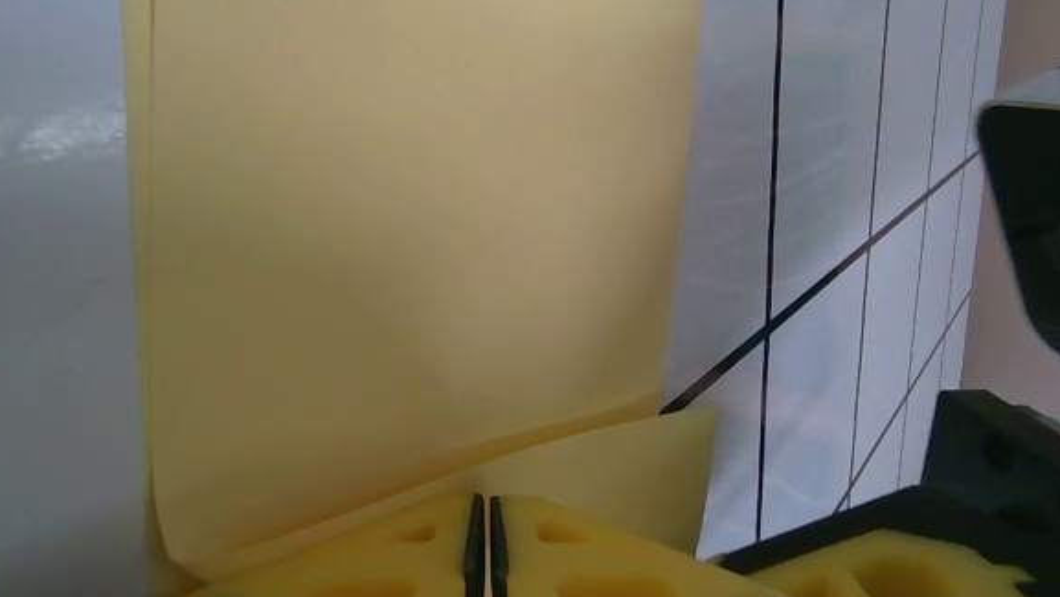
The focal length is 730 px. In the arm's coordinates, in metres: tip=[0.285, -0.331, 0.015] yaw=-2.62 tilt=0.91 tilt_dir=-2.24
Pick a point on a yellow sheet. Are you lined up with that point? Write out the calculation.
Yellow sheet: pixel (412, 56)
Where the gripper would land, going straight down: (444, 509)
Error right in the image ≈ -0.006 m
Error up in the image ≈ 0.059 m
Image right, in the arm's axes = (cos(yaw), sin(yaw)) = (cos(-2.62), sin(-2.62)) = (-0.867, -0.498)
Image up, in the arm's axes = (-sin(yaw), cos(yaw)) = (0.498, -0.867)
Move = error right × image right + error up × image up = -0.006 × (-0.867, -0.498) + 0.059 × (0.498, -0.867) = (0.035, -0.048) m
New position = tip + move = (0.285, -0.331) + (0.035, -0.048) = (0.320, -0.379) m
Distance to move = √(0.035² + (-0.048)²) = 0.059 m
Lined up (within 0.02 m)? 0.059 ≥ 0.02, so no
